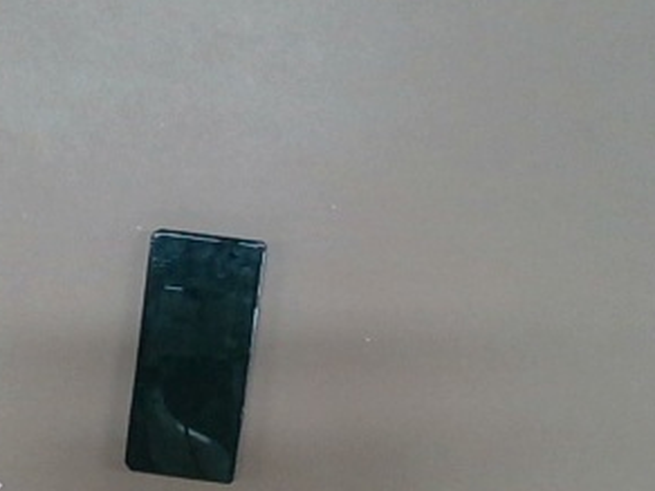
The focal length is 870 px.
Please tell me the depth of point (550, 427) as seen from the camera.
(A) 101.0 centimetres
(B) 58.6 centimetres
B
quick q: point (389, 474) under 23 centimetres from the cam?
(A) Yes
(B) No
B
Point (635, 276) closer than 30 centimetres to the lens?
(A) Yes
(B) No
B
